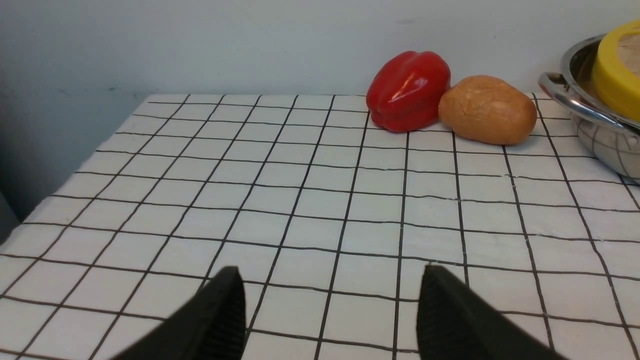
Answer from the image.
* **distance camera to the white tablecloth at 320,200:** 40.1 cm.
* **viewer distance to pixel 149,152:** 48.4 cm.
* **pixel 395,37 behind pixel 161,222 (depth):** 14.0 cm.
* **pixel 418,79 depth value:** 46.0 cm.
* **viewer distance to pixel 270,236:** 36.6 cm.
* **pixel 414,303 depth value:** 30.4 cm.
